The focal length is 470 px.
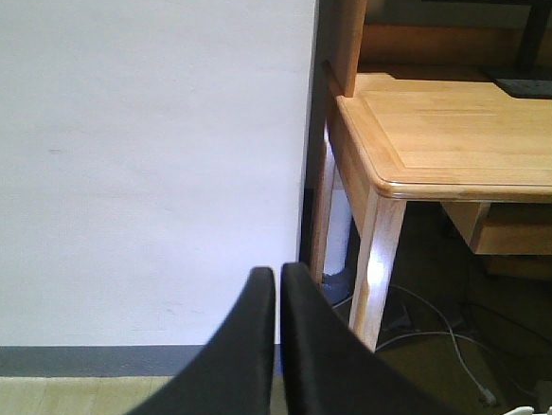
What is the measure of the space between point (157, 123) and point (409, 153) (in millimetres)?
431

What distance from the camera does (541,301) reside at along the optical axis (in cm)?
146.5

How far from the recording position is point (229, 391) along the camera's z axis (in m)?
0.068

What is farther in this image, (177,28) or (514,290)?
(514,290)

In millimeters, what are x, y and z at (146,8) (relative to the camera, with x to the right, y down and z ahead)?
(-199, -305, 706)

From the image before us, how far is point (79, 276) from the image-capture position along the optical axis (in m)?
0.980

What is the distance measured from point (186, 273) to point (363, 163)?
512 mm

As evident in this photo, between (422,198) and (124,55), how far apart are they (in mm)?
513

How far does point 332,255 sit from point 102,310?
2.020ft

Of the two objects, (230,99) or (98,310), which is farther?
(98,310)

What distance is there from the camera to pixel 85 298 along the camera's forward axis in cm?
101.6

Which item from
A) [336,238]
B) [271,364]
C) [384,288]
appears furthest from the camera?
[336,238]

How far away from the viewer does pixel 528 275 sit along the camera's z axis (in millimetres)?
1532

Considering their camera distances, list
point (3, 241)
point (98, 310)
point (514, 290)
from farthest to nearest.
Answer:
point (514, 290) → point (98, 310) → point (3, 241)

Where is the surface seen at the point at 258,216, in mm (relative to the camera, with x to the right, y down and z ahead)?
(-34, 18, 929)

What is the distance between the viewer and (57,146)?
82.4cm

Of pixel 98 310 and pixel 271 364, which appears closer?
pixel 271 364

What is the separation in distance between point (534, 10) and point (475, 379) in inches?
34.58

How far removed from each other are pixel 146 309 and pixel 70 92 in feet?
1.626

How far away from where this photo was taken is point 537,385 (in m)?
1.213

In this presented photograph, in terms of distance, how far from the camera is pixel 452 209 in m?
0.665

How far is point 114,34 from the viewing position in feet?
2.379

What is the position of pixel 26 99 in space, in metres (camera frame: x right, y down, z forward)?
(-0.414, -0.179, 0.774)
